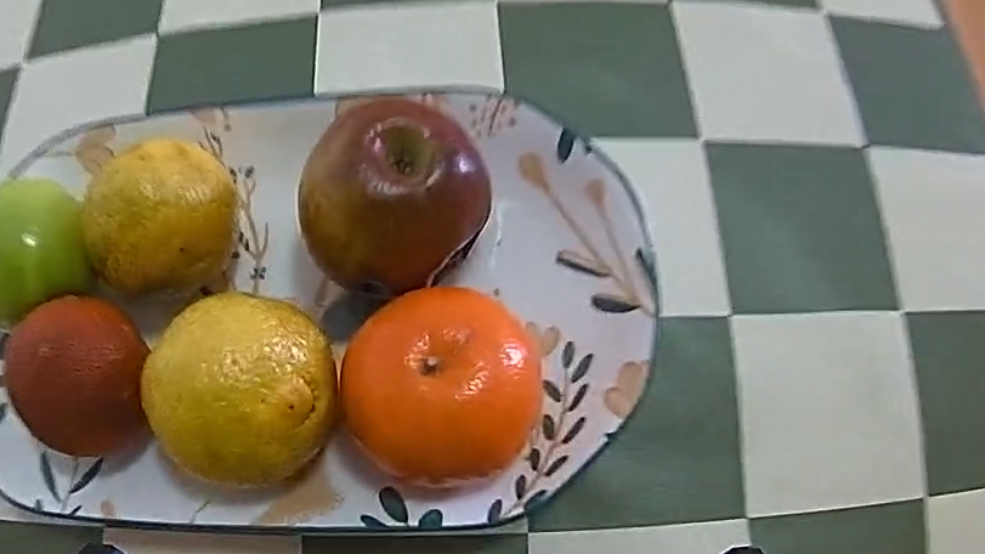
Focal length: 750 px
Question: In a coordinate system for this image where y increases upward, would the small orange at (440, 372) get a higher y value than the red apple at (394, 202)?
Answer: No.

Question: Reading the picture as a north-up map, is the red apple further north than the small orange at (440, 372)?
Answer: Yes.

